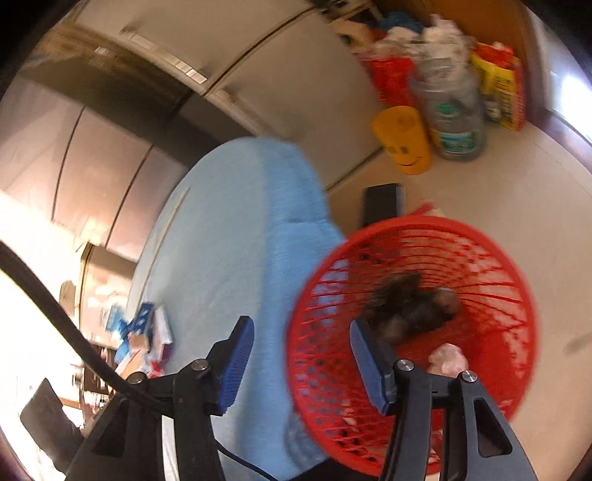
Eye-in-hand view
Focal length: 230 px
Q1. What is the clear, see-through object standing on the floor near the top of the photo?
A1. It is a transparent jar.

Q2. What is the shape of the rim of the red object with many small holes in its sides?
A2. Round

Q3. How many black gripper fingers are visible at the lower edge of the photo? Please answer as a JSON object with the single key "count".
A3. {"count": 2}

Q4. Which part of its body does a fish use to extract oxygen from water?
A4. A fish uses its gills to extract oxygen from water.

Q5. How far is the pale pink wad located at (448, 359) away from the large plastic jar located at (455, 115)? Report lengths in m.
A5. 0.726 metres

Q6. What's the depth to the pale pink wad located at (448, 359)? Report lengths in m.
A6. 0.205 metres

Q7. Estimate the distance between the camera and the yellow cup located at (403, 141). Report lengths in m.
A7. 0.660 metres

